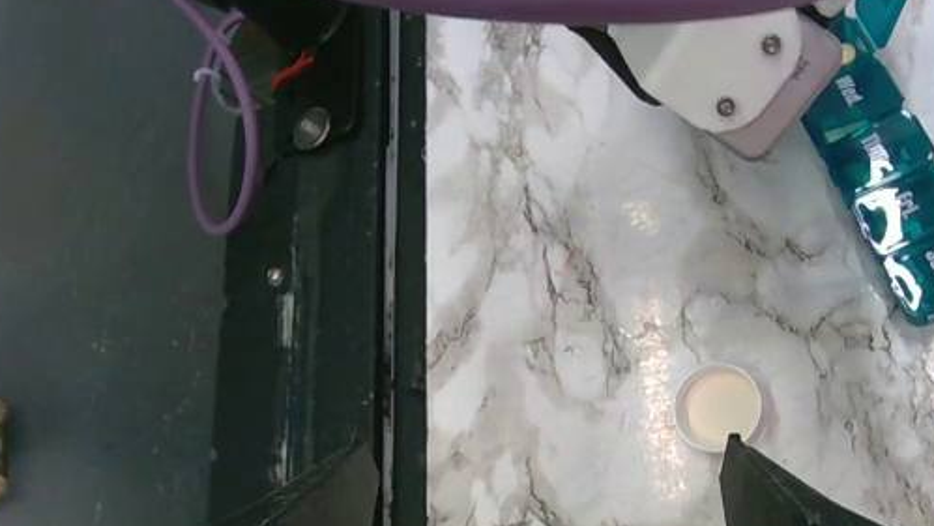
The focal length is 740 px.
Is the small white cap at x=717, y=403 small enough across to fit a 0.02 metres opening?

nope

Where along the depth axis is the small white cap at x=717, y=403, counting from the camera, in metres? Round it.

0.34 metres

